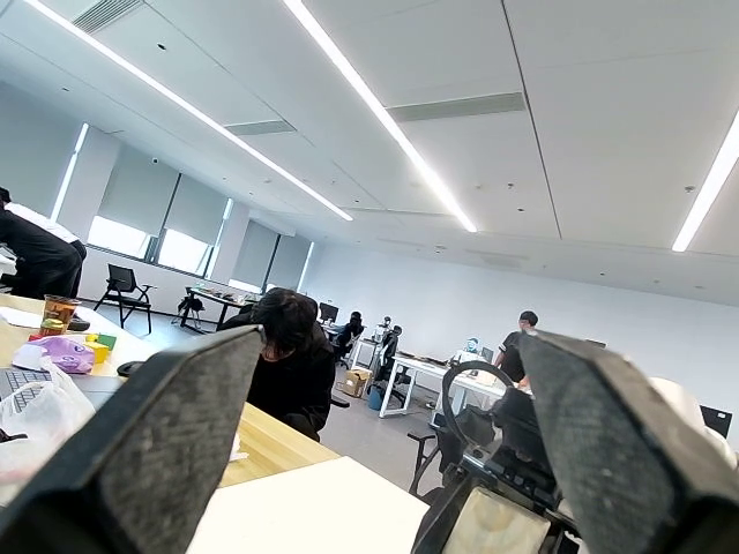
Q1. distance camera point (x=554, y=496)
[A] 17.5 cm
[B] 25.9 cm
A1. A

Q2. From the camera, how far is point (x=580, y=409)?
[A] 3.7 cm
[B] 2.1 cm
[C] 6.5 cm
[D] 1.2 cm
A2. C

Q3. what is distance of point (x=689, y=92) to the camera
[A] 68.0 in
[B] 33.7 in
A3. A

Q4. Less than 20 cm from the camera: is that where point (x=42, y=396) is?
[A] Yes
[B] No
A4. B

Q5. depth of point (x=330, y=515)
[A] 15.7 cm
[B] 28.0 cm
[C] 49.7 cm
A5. C

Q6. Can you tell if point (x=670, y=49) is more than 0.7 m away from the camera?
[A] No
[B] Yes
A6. B

